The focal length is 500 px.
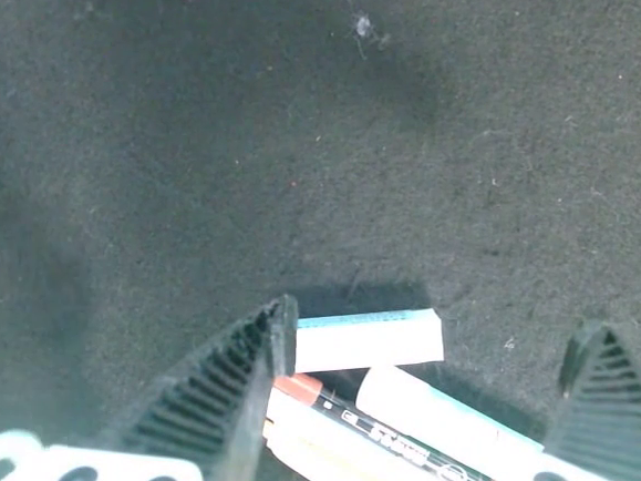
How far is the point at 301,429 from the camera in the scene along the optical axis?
0.632 feet

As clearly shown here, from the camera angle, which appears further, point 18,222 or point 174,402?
point 18,222

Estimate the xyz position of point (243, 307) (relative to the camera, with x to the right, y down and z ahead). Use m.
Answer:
(-0.031, 0.027, 0.200)

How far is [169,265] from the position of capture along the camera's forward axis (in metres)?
0.199

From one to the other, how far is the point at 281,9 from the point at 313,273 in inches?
3.95

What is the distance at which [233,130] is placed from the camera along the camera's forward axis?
7.59 inches

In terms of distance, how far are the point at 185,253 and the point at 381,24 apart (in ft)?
0.377

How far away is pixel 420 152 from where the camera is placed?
0.627 feet

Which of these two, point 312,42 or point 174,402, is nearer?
point 174,402

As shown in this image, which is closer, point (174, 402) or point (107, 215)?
point (174, 402)

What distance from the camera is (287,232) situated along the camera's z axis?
0.196 m

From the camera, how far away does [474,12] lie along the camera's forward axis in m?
0.185

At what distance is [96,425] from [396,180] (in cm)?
15.7

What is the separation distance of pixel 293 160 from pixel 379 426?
0.353 feet

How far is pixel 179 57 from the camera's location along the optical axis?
191mm

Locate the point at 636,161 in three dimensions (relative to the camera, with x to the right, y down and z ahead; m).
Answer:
(0.120, -0.030, 0.188)

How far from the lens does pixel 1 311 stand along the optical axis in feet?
0.665

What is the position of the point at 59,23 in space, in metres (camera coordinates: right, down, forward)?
(-0.099, -0.082, 0.191)

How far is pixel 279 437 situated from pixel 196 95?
0.135 m

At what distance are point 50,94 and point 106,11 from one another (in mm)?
38

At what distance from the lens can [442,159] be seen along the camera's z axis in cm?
19.1
